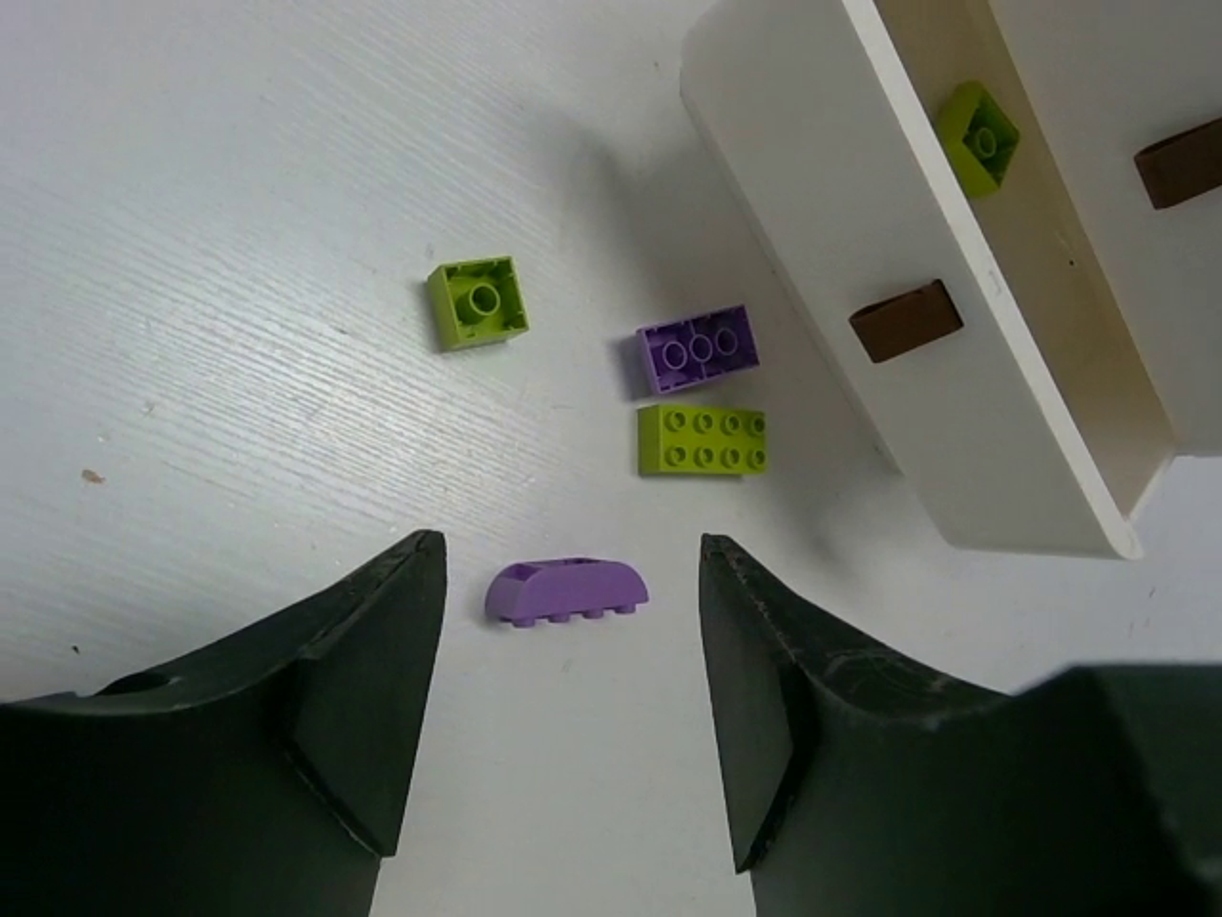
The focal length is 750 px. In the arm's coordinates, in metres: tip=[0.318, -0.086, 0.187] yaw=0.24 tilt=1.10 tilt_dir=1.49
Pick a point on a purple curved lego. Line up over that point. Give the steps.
Purple curved lego: pixel (566, 587)
Where the gripper would land: (355, 553)
Offset right in the picture ≈ 0.077 m
Offset up in the picture ≈ -0.013 m
Picture right, in the arm's axes = (cos(yaw), sin(yaw)) = (cos(0.24), sin(0.24)) = (0.971, 0.238)
Picture up, in the arm's axes = (-sin(yaw), cos(yaw)) = (-0.238, 0.971)
Move = offset right · picture right + offset up · picture up = 0.077 · (0.971, 0.238) + (-0.013) · (-0.238, 0.971) = (0.078, 0.006) m
Goal = tip + move = (0.318, -0.086) + (0.078, 0.006) = (0.396, -0.080) m
Length of the move = √(0.078² + 0.006²) = 0.078 m
Lined up before moving (within 0.02 m)? 0.078 ≥ 0.02, so no
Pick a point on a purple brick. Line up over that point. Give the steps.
Purple brick: pixel (690, 352)
Where the gripper would land: (355, 553)
Offset right in the picture ≈ 0.144 m
Offset up in the picture ≈ 0.096 m
Picture right, in the arm's axes = (cos(yaw), sin(yaw)) = (cos(0.24), sin(0.24)) = (0.971, 0.238)
Picture up, in the arm's axes = (-sin(yaw), cos(yaw)) = (-0.238, 0.971)
Move = offset right · picture right + offset up · picture up = 0.144 · (0.971, 0.238) + 0.096 · (-0.238, 0.971) = (0.117, 0.127) m
Goal = tip + move = (0.318, -0.086) + (0.117, 0.127) = (0.435, 0.041) m
Length of the move = √(0.117² + 0.127²) = 0.173 m
Lined up before moving (within 0.02 m)? 0.173 ≥ 0.02, so no
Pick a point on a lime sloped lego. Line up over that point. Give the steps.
Lime sloped lego: pixel (680, 440)
Where the gripper would land: (355, 553)
Offset right in the picture ≈ 0.143 m
Offset up in the picture ≈ 0.055 m
Picture right, in the arm's axes = (cos(yaw), sin(yaw)) = (cos(0.24), sin(0.24)) = (0.971, 0.238)
Picture up, in the arm's axes = (-sin(yaw), cos(yaw)) = (-0.238, 0.971)
Move = offset right · picture right + offset up · picture up = 0.143 · (0.971, 0.238) + 0.055 · (-0.238, 0.971) = (0.126, 0.087) m
Goal = tip + move = (0.318, -0.086) + (0.126, 0.087) = (0.444, 0.001) m
Length of the move = √(0.126² + 0.087²) = 0.153 m
Lined up before moving (within 0.02 m)? 0.153 ≥ 0.02, so no
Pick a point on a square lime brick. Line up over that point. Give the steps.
Square lime brick: pixel (978, 134)
Where the gripper would land: (355, 553)
Offset right in the picture ≈ 0.225 m
Offset up in the picture ≈ 0.182 m
Picture right, in the arm's axes = (cos(yaw), sin(yaw)) = (cos(0.24), sin(0.24)) = (0.971, 0.238)
Picture up, in the arm's axes = (-sin(yaw), cos(yaw)) = (-0.238, 0.971)
Move = offset right · picture right + offset up · picture up = 0.225 · (0.971, 0.238) + 0.182 · (-0.238, 0.971) = (0.175, 0.230) m
Goal = tip + move = (0.318, -0.086) + (0.175, 0.230) = (0.493, 0.144) m
Length of the move = √(0.175² + 0.230²) = 0.289 m
Lined up before moving (within 0.02 m)? 0.289 ≥ 0.02, so no
